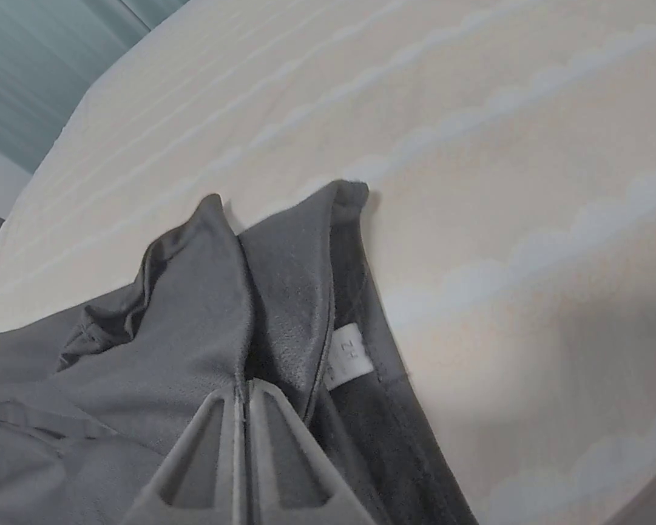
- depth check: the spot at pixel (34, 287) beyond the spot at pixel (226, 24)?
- No.
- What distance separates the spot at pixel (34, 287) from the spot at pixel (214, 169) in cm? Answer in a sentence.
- The distance from the spot at pixel (34, 287) to the spot at pixel (214, 169) is 33.1 cm.
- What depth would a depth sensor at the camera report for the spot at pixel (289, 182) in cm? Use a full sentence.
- The distance between the camera and the spot at pixel (289, 182) comes out to 18.6 cm.
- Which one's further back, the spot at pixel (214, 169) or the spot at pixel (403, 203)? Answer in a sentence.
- Of the spot at pixel (214, 169) and the spot at pixel (403, 203), the one sitting further away is the spot at pixel (214, 169).
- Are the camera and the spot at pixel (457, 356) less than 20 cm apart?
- Yes.
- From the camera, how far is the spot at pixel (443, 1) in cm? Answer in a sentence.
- Seen from the camera, the spot at pixel (443, 1) lies at a depth of 20.1 cm.
